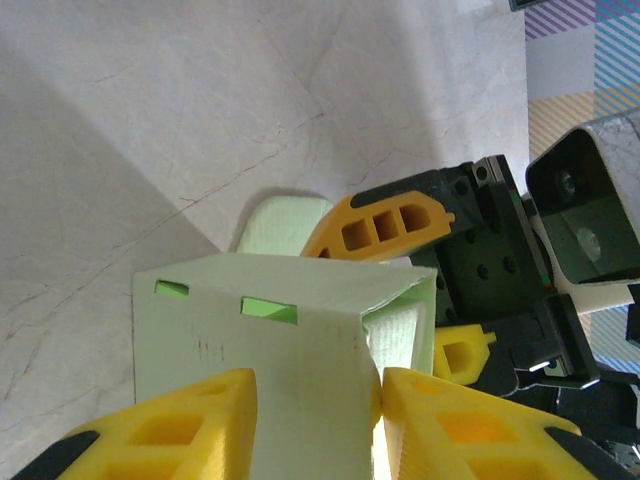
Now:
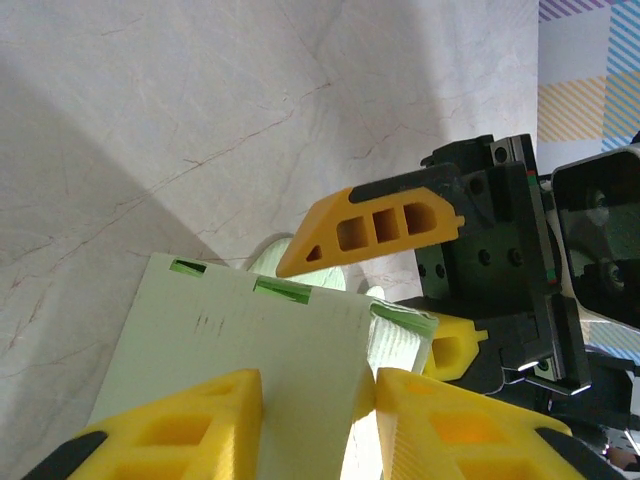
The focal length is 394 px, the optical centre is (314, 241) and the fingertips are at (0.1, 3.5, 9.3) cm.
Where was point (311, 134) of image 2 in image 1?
[306, 164]
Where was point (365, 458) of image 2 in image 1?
out of view
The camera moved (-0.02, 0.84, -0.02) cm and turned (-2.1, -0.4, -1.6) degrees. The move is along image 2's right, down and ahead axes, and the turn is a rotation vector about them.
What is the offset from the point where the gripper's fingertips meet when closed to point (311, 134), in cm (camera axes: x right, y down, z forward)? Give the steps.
Match in image 1: (306, 164)
Lens distortion: small
Without the rotation = (306, 164) rotated by (2.1, 0.4, 1.6) degrees = (311, 149)
Shift in y = 149 - 134 = 15 px
Pixels from centre = 149 - 241 = -92 px
Depth = (focal length · move down - pixels from centre · move ahead) / shift = (394 · 0.84 - (-92) · (-0.02)) / 15 = (330.96 - 1.84) / 15 = 329.12 / 15 = 21.9 cm
Right of the camera = (x - centre x) · depth / focal length = (311 - 314) · 21.9 / 394 = -0.2 cm
Down from the camera = (y - centre y) · depth / focal length = (134 - 241) · 21.9 / 394 = -5.9 cm
From the fingertips = (right, down, depth) - fingertips = (-0.2, -5.9, 21.9) - (0.1, 3.5, 9.3) = (-0.3, -9.4, 12.6) cm
Would closing now pinch that exact spot? no
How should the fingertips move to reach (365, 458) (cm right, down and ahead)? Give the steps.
Match in image 1: out of view, so can't triangulate
Estimated depth ≈ 8.8 cm
Right of the camera = (x - centre x) · depth / focal length = (365 - 314) · 8.8 / 394 = 1.1 cm
Down from the camera = (y - centre y) · depth / focal length = (458 - 241) · 8.8 / 394 = 4.8 cm
From the fingertips = (right, down, depth) - fingertips = (1.1, 4.8, 8.8) - (0.1, 3.5, 9.3) = (1.0, 1.3, -0.5) cm
Would closing now pinch that exact spot? maybe
